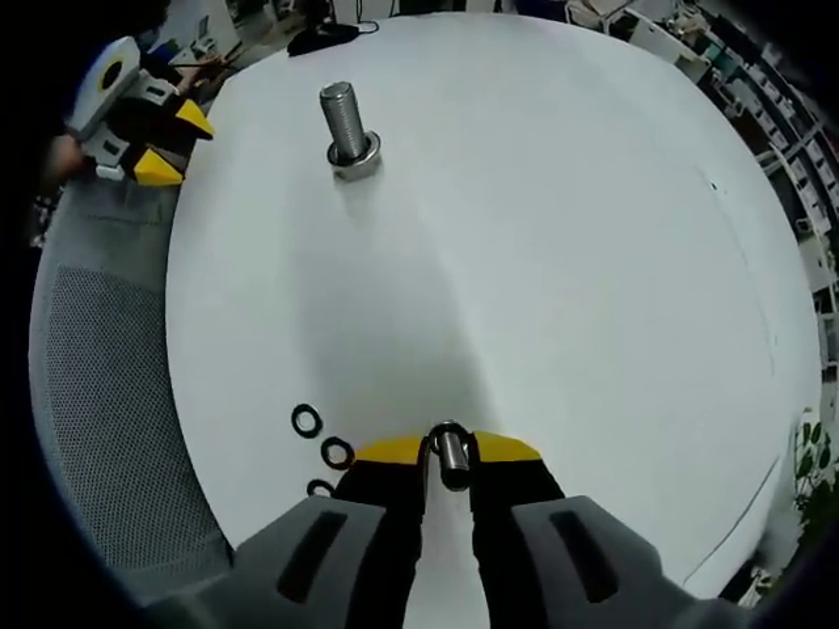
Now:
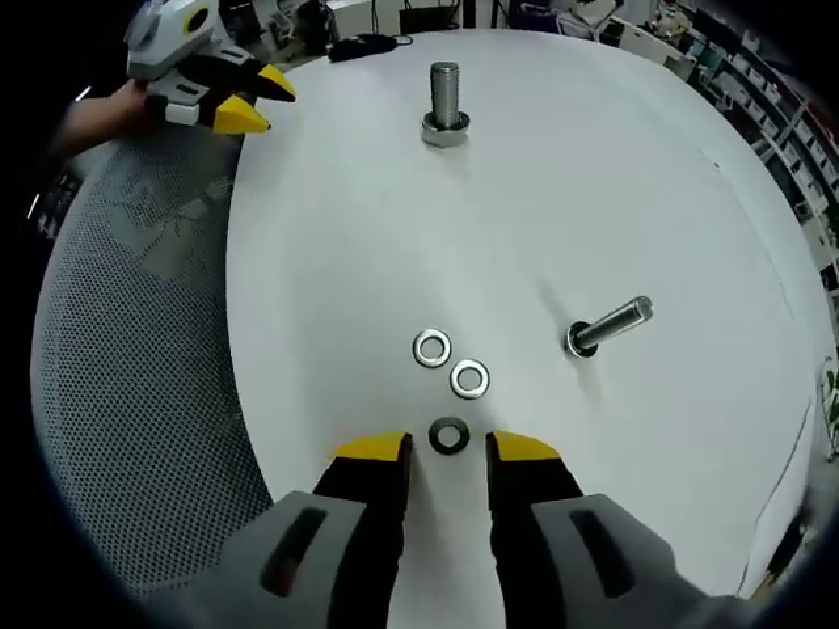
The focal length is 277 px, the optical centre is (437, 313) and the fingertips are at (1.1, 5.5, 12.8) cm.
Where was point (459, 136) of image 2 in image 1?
[368, 166]
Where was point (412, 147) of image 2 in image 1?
[320, 182]
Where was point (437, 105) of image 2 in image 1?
[337, 135]
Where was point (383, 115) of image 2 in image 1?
[308, 137]
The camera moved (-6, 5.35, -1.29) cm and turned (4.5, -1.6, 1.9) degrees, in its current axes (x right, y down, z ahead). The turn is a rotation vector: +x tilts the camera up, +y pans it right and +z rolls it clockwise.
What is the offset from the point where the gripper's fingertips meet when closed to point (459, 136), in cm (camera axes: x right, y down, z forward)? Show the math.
In image 1: (368, 166)
Lens distortion: too large to triangulate
Estimated depth ≈ 17.7 cm
Right of the camera ≈ 1.7 cm
Down from the camera ≈ -13.2 cm
From the fingertips = (right, down, depth) - fingertips = (1.7, -13.2, 17.7) - (1.1, 5.5, 12.8) = (0.6, -18.7, 4.9) cm
Would the fingertips close on that exact spot? no
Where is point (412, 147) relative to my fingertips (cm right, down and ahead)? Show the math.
In image 1: (320, 182)
Lens distortion: too large to triangulate
Estimated depth ≈ 18.9 cm
Right of the camera ≈ -2.0 cm
Down from the camera ≈ -13.0 cm
From the fingertips = (right, down, depth) - fingertips = (-2.0, -13.0, 18.9) - (1.1, 5.5, 12.8) = (-3.1, -18.5, 6.1) cm
Would the fingertips close on that exact spot? no
